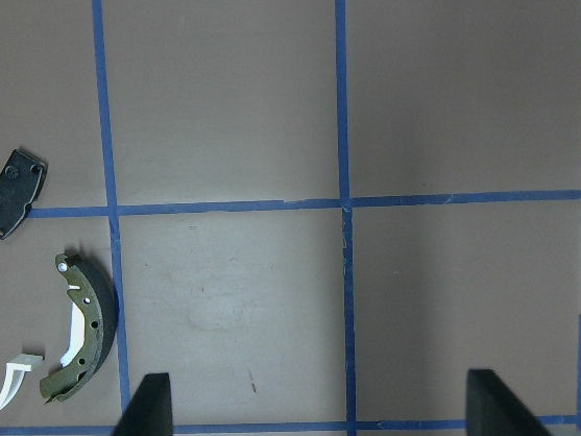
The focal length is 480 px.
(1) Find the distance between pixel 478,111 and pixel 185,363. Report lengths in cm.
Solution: 39.5cm.
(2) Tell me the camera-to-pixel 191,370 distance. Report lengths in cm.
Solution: 51.4cm.
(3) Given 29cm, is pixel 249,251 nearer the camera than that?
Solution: Nope.
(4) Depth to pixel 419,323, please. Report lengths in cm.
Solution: 50.7cm.
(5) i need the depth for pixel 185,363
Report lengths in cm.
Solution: 51.3cm.
